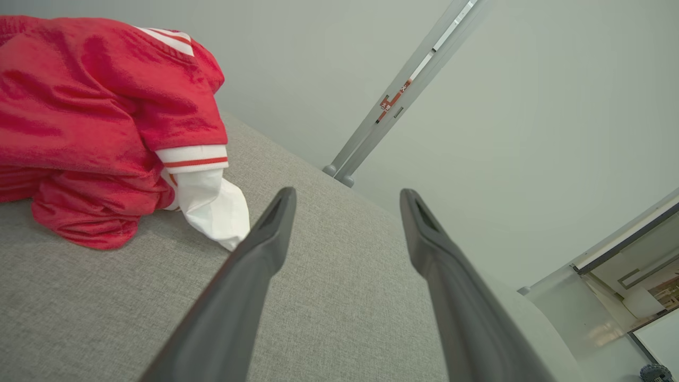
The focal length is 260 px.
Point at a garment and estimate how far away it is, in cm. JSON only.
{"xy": [112, 121], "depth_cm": 16.2}
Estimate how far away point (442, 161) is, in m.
0.787
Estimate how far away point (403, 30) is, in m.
0.614
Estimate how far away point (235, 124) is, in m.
0.414
